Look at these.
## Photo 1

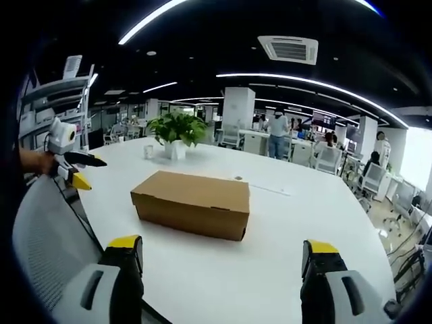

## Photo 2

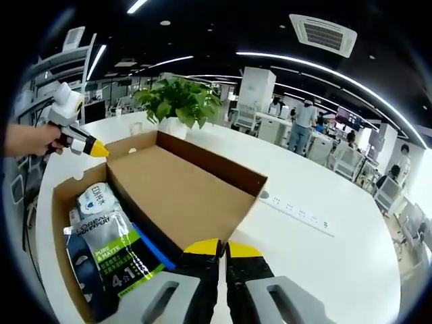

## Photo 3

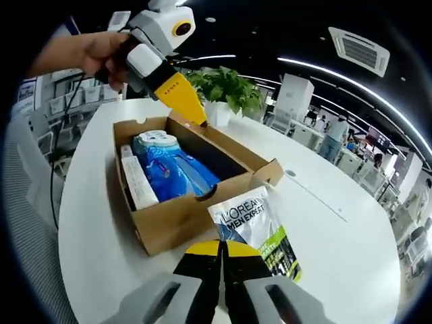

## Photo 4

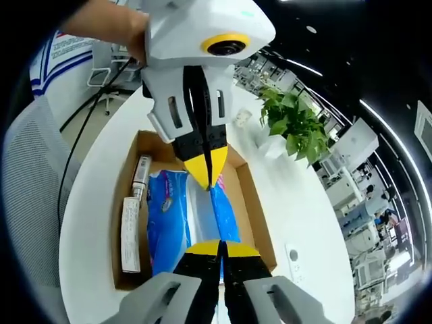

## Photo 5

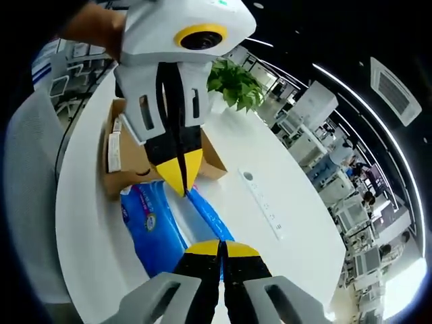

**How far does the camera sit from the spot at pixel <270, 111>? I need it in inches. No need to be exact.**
approx. 183 in

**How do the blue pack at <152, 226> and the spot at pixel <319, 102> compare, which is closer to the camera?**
the blue pack at <152, 226>

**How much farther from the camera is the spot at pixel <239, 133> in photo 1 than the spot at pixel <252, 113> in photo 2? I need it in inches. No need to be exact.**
19 in

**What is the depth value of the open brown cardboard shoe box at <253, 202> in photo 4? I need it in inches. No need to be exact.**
approx. 14 in

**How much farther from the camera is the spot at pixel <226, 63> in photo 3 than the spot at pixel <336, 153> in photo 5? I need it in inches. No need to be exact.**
112 in

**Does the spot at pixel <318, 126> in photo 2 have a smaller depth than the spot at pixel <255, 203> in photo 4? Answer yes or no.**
no

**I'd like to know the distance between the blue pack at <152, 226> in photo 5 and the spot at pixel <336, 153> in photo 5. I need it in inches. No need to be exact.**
approx. 109 in

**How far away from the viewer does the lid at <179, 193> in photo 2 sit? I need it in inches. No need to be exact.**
approx. 8 in

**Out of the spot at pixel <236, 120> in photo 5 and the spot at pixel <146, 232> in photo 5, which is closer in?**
the spot at pixel <146, 232> in photo 5

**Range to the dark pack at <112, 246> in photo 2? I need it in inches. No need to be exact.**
approx. 5 in

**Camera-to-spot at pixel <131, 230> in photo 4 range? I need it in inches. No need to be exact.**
approx. 6 in

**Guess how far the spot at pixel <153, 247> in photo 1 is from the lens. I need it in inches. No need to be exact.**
approx. 10 in

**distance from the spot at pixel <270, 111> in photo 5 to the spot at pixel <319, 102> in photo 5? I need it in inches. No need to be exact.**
approx. 78 in

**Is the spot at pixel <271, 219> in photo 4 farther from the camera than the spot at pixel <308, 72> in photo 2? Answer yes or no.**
no

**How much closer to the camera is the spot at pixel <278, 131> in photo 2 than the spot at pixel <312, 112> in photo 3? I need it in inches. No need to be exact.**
61 in

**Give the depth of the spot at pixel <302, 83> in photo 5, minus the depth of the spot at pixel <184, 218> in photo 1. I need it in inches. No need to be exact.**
158 in

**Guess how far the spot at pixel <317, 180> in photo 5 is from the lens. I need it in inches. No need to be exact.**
approx. 95 in

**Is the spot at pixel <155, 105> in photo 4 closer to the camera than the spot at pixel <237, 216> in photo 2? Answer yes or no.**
yes

